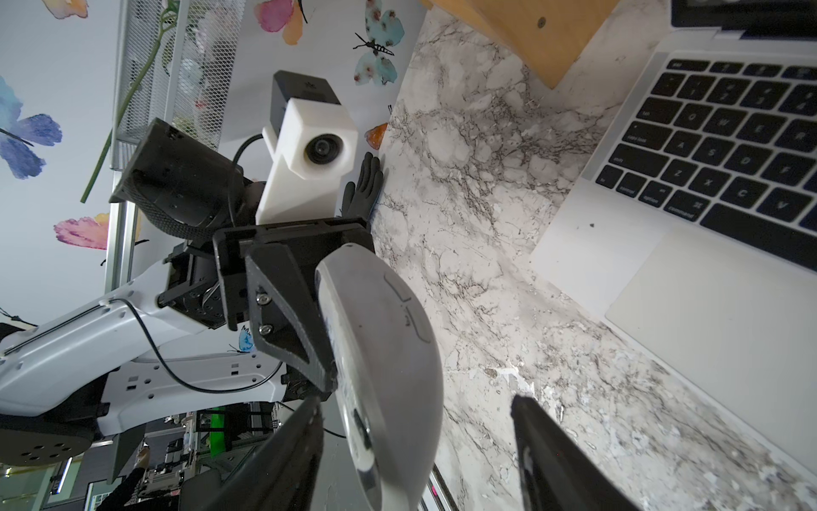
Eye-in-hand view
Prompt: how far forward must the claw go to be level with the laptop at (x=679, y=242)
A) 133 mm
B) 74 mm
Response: A

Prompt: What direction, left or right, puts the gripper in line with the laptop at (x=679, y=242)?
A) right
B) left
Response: A

